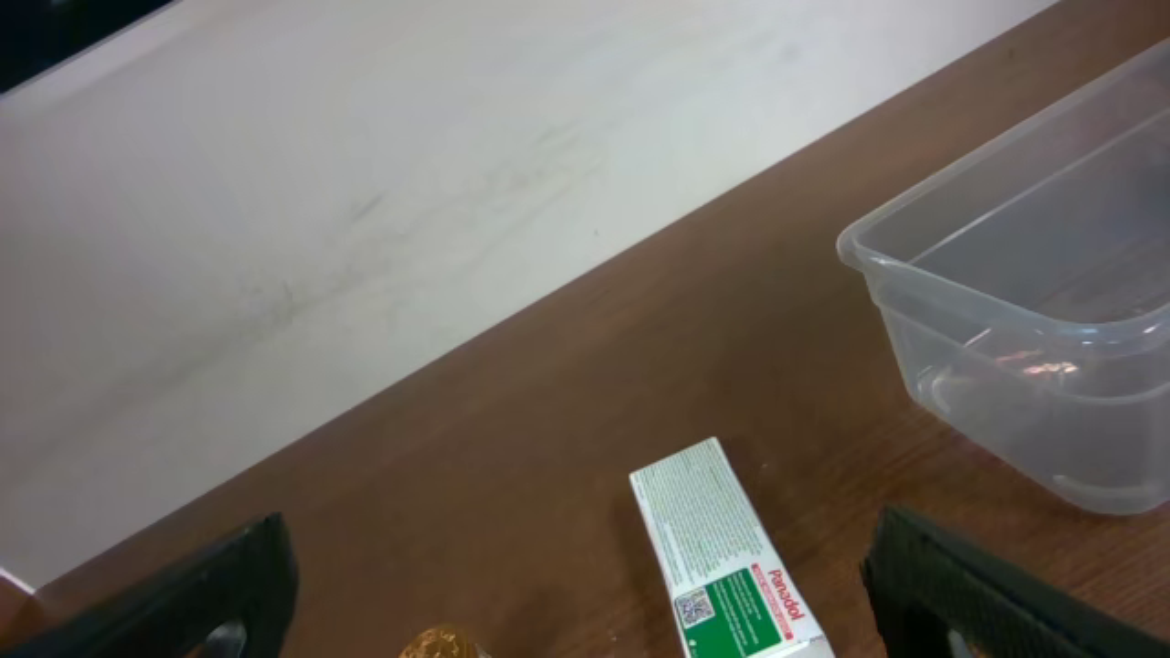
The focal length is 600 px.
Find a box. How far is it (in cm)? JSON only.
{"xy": [741, 609], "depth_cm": 23.0}
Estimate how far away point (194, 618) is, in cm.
7.1
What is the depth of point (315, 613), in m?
0.390
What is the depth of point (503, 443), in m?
0.451
